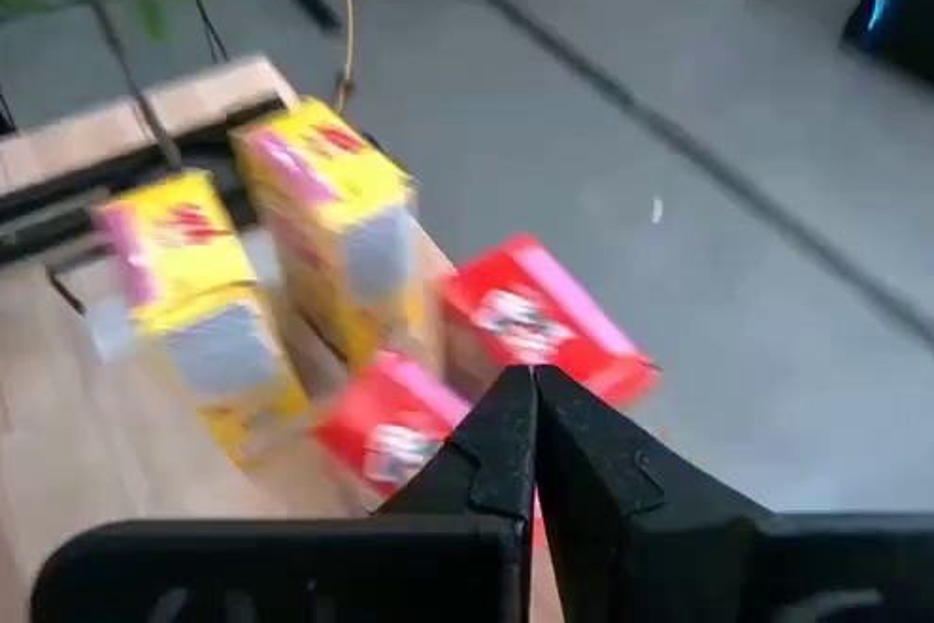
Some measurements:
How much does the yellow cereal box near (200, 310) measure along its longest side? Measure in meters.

0.127 m

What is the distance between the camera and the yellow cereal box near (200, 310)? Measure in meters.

0.208 m

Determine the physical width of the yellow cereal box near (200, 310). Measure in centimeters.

3.8 cm

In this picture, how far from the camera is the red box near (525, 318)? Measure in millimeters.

211 mm

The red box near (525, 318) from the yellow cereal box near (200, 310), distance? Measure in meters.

0.111 m

